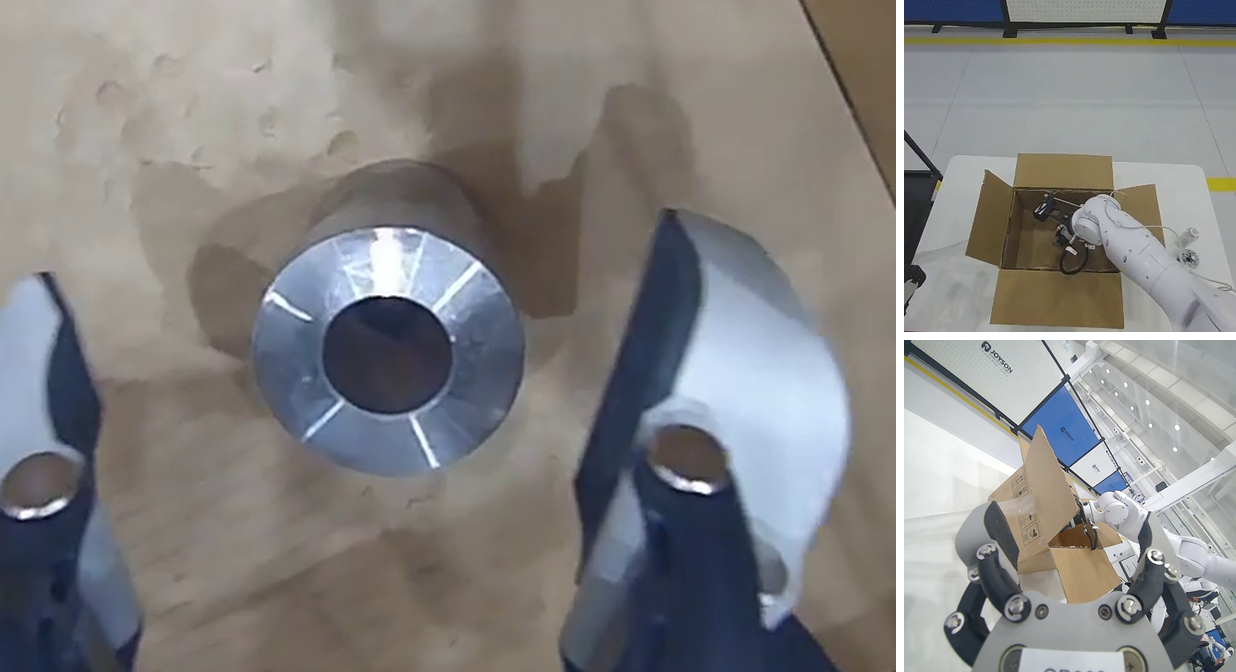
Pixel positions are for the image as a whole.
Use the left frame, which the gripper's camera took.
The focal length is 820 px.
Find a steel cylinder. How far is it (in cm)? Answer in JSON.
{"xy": [390, 428], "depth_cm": 12.8}
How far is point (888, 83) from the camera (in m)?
0.130
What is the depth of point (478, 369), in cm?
12.4
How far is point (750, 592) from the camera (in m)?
0.075
